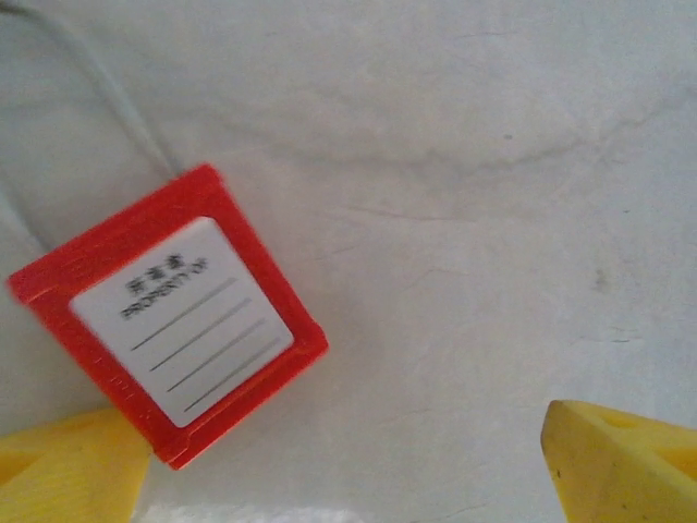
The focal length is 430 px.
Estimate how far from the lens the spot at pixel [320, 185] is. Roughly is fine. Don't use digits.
eleven centimetres
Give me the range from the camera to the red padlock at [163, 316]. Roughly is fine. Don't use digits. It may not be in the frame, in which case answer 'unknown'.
eight centimetres
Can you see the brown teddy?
no
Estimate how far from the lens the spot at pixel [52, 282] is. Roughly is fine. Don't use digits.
seven centimetres
